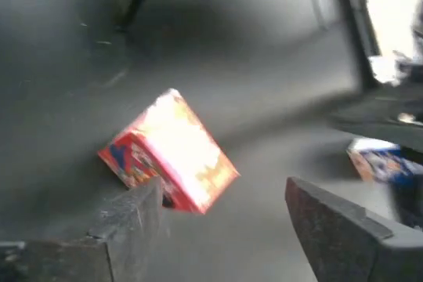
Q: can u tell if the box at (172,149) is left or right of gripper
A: It's left for the box at (172,149).
